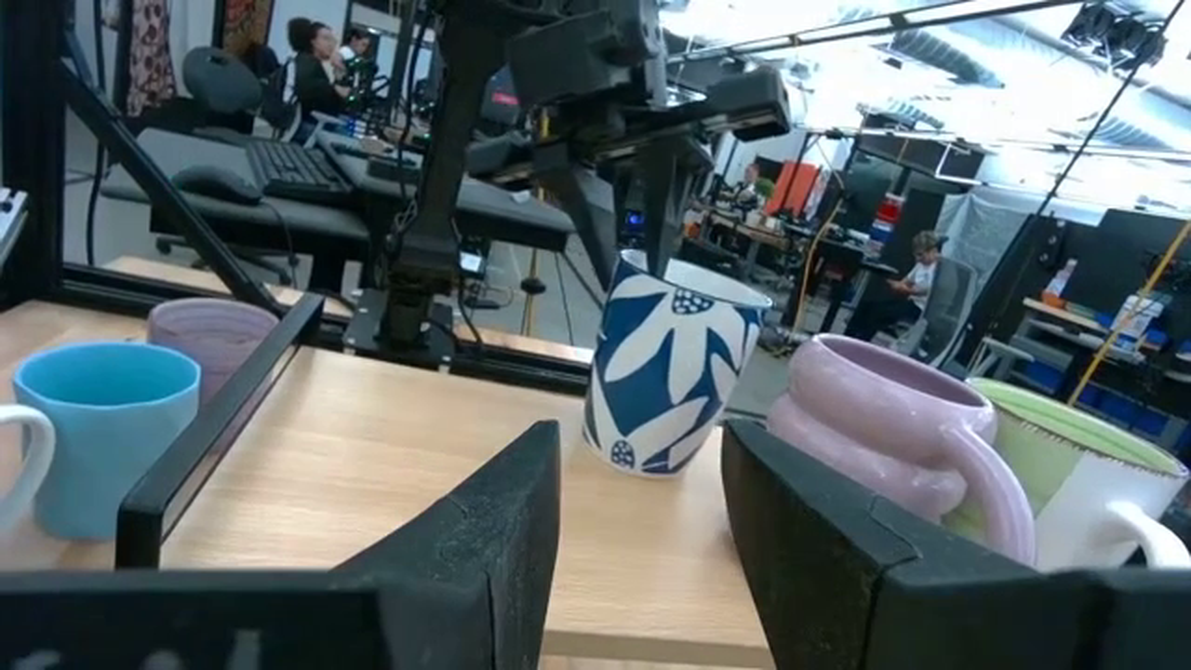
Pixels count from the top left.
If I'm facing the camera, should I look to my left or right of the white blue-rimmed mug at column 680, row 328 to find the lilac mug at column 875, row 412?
Left
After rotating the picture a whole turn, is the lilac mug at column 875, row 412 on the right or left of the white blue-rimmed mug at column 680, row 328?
Right
